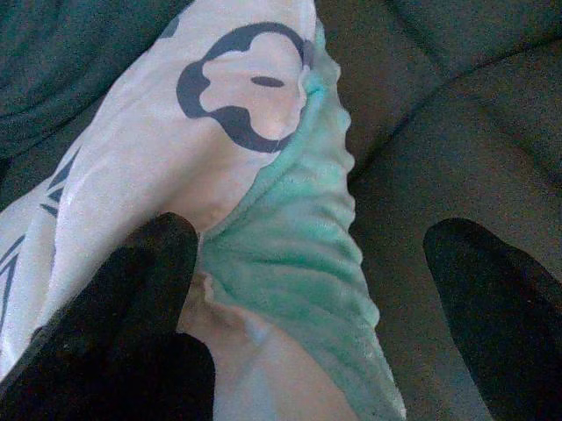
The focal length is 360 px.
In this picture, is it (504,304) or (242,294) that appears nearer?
(504,304)

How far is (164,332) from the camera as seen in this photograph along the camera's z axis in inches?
2.95

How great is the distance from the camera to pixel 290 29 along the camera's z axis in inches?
6.09

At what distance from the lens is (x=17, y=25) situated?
0.325 metres

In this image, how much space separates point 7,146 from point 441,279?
0.482 metres

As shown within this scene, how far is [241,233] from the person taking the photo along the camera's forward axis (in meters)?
0.118

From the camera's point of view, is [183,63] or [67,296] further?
[183,63]

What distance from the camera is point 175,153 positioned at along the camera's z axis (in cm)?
10.9

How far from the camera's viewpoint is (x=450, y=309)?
0.094 m

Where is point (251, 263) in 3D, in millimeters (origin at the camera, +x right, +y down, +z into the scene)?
(-10, 18, 114)

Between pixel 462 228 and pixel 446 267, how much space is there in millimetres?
12

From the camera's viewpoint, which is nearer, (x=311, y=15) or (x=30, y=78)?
(x=311, y=15)

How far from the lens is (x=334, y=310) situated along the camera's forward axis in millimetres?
110

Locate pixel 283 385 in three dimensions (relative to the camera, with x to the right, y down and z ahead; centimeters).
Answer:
(0.0, 4.0, 7.9)

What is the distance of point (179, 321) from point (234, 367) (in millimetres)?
18

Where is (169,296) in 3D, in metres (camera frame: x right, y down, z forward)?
(-0.025, 0.020, 0.079)

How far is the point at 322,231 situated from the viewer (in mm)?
133

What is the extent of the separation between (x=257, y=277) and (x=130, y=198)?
44 millimetres

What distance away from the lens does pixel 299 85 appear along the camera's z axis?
5.63 inches

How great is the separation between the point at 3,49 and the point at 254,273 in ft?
1.246

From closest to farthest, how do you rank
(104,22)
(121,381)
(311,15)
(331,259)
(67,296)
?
(121,381) < (67,296) < (331,259) < (311,15) < (104,22)

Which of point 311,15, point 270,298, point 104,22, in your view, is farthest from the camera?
point 104,22

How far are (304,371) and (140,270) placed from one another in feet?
0.145
